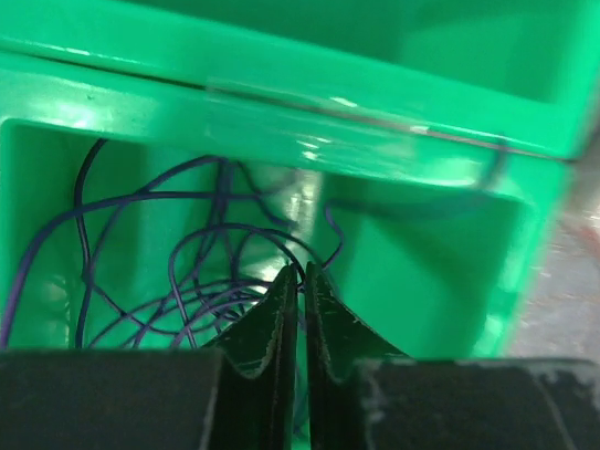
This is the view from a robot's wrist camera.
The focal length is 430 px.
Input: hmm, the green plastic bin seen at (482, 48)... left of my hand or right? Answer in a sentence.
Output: With respect to the fingers, the green plastic bin seen at (482, 48) is located on the right.
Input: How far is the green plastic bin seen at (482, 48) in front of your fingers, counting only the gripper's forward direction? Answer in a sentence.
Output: The approach-axis offset between the TCP and the green plastic bin seen at (482, 48) is 2.5cm.
